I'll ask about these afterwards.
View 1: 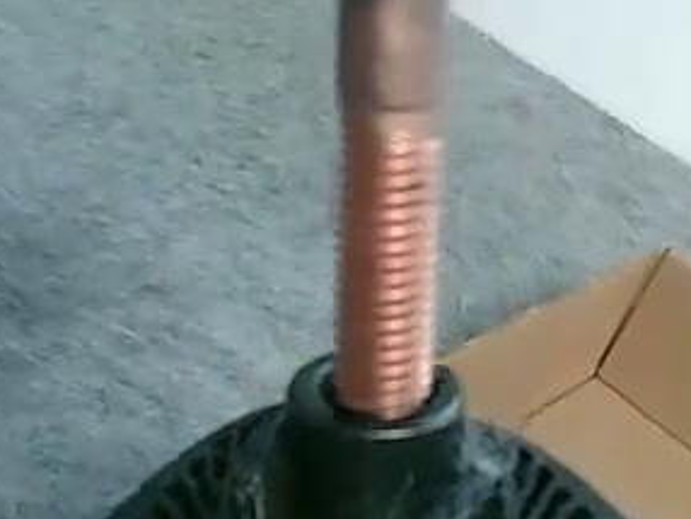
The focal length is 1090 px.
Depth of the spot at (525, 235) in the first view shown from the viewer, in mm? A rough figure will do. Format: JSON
{"value_mm": 393}
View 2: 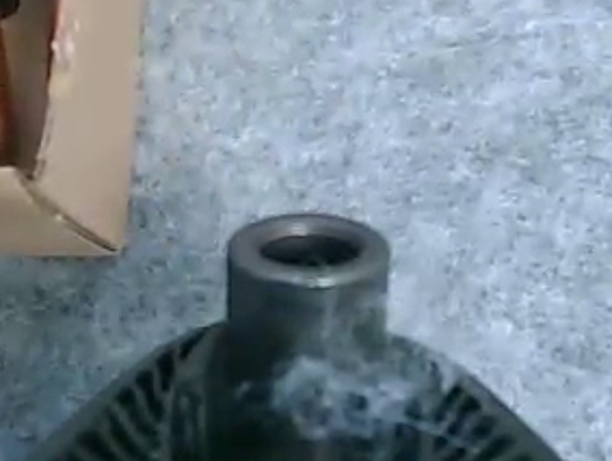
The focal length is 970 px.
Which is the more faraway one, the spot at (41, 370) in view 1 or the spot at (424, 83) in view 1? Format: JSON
{"value": "spot at (41, 370) in view 1"}
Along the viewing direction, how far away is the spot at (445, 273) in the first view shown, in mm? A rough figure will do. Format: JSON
{"value_mm": 359}
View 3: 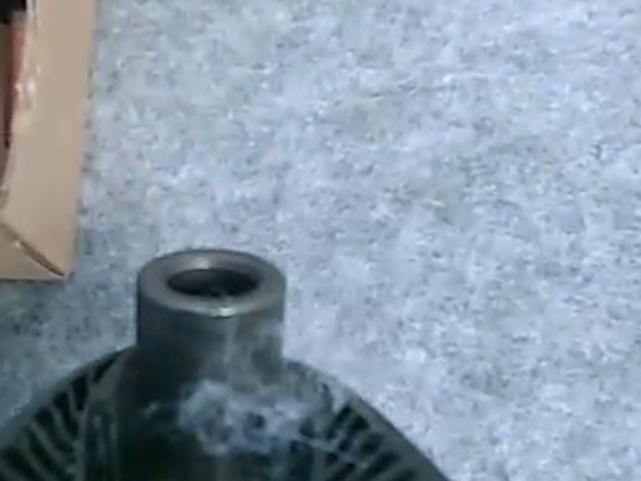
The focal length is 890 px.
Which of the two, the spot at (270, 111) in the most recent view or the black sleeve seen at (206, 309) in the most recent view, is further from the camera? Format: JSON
{"value": "spot at (270, 111) in the most recent view"}
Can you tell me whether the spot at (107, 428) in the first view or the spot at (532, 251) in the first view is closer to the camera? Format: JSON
{"value": "spot at (107, 428) in the first view"}
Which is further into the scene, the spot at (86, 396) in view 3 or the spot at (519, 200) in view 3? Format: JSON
{"value": "spot at (519, 200) in view 3"}
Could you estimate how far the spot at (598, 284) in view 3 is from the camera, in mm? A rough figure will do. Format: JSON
{"value_mm": 189}
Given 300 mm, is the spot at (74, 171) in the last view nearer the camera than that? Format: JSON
{"value": true}
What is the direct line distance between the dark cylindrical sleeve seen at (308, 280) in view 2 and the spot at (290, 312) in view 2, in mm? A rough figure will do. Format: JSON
{"value_mm": 4}
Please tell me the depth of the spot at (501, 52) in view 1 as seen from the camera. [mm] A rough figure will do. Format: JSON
{"value_mm": 517}
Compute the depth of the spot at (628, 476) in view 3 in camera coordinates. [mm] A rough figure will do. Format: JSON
{"value_mm": 181}
